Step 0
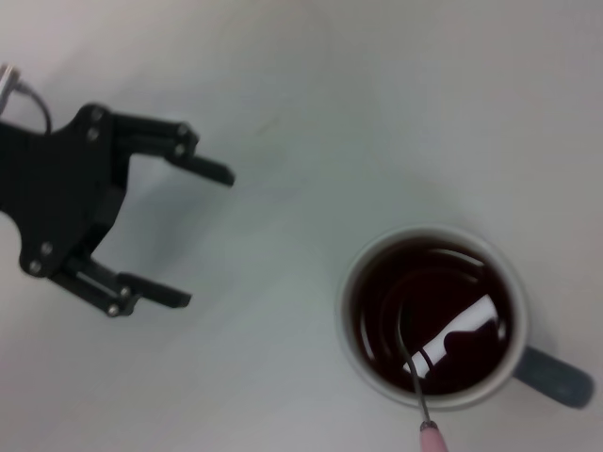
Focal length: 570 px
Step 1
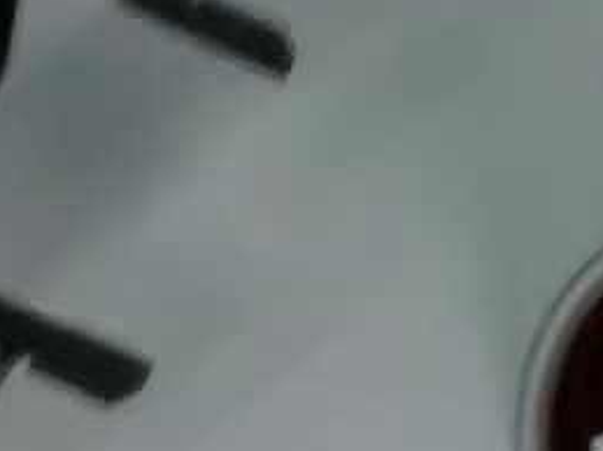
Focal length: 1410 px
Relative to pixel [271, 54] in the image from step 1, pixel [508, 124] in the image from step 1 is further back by 2.9in.
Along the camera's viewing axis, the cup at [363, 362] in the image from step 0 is 9.7in out.
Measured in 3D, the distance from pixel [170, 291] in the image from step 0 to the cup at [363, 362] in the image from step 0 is 3.6in.
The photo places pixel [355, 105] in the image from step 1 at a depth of 13.7in.
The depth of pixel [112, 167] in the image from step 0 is 9.8in.
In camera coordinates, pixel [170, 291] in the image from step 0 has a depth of 10.2in.
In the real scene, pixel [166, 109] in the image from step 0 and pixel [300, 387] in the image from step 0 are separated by 8.1in, point to point.
